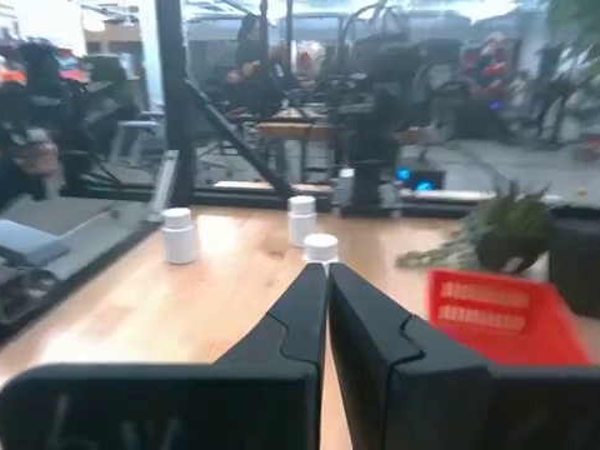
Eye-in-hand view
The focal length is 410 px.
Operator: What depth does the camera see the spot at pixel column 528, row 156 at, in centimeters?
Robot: 407.8 cm.
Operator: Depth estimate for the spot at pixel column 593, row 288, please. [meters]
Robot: 0.430 m.
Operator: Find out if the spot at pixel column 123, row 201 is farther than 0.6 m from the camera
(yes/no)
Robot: Yes.
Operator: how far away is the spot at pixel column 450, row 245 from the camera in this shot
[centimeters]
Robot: 56.9 cm.
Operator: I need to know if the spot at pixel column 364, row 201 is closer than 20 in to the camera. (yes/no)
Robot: No.
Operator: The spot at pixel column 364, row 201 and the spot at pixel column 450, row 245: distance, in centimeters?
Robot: 21.3 cm.
